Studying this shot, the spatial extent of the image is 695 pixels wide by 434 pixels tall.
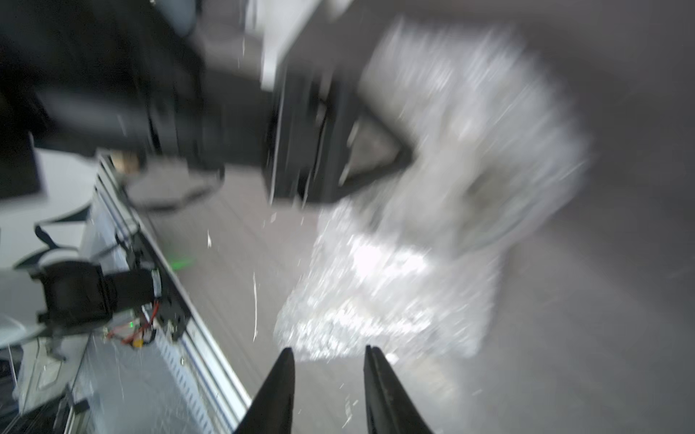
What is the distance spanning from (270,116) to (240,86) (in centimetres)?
2.1

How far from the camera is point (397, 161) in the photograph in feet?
0.518

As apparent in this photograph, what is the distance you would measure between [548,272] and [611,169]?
0.223 feet

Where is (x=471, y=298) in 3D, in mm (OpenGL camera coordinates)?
(102, -57, -187)

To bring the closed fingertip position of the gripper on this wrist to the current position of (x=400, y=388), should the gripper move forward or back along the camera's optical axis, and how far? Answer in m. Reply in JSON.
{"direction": "back", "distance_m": 0.024}

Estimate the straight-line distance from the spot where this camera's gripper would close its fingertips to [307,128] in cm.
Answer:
9.7

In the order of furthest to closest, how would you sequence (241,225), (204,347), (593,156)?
1. (204,347)
2. (241,225)
3. (593,156)

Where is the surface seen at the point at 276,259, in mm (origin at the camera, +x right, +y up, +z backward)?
(-72, -45, -286)

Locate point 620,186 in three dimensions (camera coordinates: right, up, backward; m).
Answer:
(0.169, 0.018, -0.145)

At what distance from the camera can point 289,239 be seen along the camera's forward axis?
0.906 feet

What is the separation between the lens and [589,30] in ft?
0.490

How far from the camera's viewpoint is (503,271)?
0.176 metres

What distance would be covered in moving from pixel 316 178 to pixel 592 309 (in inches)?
7.41

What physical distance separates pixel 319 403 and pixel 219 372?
0.564 ft

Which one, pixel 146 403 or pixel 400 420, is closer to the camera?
pixel 400 420

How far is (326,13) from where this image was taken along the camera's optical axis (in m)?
0.244

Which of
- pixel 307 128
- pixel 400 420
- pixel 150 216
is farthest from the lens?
pixel 150 216

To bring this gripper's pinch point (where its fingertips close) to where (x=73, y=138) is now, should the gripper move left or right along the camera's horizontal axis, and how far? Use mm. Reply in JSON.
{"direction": "left", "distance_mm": 120}

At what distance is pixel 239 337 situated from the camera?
1.060ft

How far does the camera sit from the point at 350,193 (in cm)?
14.8

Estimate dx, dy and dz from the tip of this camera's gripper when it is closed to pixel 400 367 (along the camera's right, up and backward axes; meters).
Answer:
(0.054, -0.073, -0.120)

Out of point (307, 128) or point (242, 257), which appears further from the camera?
point (242, 257)

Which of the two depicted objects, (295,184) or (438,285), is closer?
(295,184)

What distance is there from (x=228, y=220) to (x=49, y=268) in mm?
215

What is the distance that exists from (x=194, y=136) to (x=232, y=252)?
0.229 meters

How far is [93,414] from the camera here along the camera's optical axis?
608 mm

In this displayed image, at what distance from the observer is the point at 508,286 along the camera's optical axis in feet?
0.573
